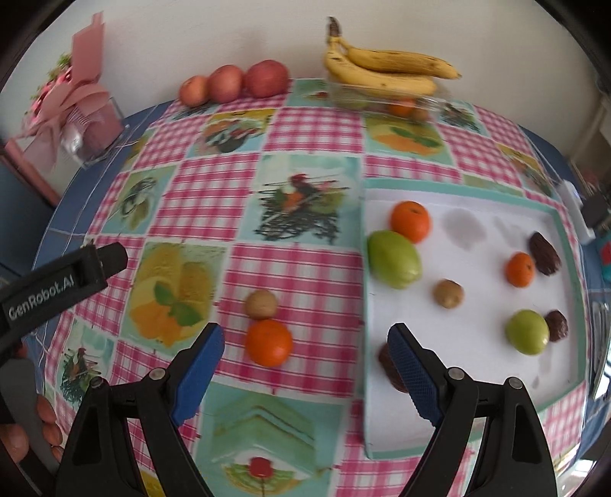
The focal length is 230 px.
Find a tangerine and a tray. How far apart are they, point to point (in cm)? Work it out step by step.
Tangerine: at (268, 344), depth ≈ 15.2 cm
Tray: at (480, 226), depth ≈ 19.7 cm
Offset across the image ≈ 23.3 cm
Depth offset = 19.7 − 15.2 = 4.5 cm
Total distance = √(offset across the image² + depth offset²) = √(23.3² + 4.5²) = 23.7 cm
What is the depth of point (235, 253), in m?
0.214
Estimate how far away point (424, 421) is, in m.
0.138
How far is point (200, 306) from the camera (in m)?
0.196
